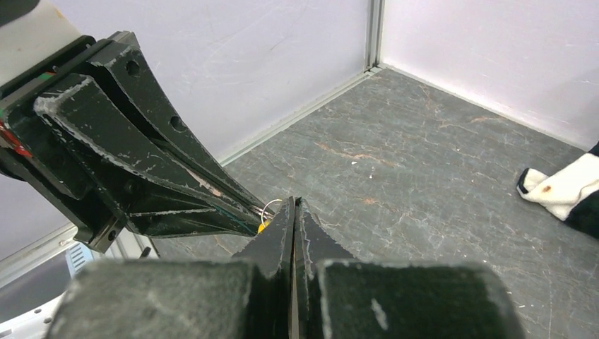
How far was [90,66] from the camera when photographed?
12.8 cm

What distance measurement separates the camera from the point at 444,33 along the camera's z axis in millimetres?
681

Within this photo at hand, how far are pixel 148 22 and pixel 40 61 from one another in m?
0.425

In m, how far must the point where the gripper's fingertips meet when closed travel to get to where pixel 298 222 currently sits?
0.040

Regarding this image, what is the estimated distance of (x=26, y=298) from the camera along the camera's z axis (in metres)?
0.481

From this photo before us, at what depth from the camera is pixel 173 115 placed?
155mm

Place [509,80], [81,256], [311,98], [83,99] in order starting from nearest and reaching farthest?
[83,99] < [81,256] < [509,80] < [311,98]

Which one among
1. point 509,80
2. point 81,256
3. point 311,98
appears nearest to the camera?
point 81,256

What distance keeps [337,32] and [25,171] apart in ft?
2.437

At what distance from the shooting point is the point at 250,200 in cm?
17.0

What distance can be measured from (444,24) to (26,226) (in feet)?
3.000

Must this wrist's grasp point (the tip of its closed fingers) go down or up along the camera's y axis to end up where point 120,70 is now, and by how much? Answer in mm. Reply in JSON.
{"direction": "up", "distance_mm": 60}

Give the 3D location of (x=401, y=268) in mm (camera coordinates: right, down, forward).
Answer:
(11, 11, 33)

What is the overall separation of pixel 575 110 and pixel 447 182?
286 millimetres

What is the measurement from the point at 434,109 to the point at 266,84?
38.5 centimetres

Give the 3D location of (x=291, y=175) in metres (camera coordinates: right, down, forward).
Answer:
(-0.013, 0.010, 0.598)

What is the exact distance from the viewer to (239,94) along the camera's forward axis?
2.183ft

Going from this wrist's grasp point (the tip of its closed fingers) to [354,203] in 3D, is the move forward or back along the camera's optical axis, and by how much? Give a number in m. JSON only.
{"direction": "forward", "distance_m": 0.388}

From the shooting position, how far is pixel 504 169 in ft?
1.802

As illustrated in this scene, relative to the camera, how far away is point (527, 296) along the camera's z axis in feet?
1.331

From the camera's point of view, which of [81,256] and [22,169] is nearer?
[22,169]

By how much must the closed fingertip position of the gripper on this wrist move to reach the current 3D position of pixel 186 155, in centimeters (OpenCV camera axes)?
(-5.5, -2.4, 0.4)

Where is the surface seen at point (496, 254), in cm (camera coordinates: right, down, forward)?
(29.4, 12.4, 44.8)

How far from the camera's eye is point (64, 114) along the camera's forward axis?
0.364ft

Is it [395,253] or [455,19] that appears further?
[455,19]

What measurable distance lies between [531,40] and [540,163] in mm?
229
